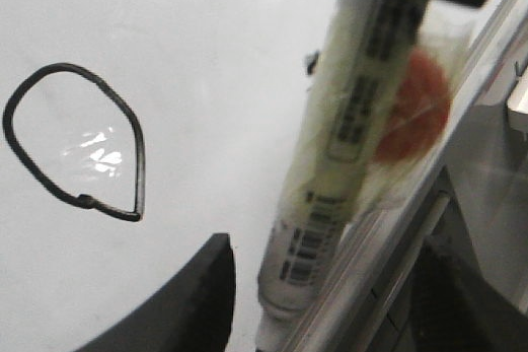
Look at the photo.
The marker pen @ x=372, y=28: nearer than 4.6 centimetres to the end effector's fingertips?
No
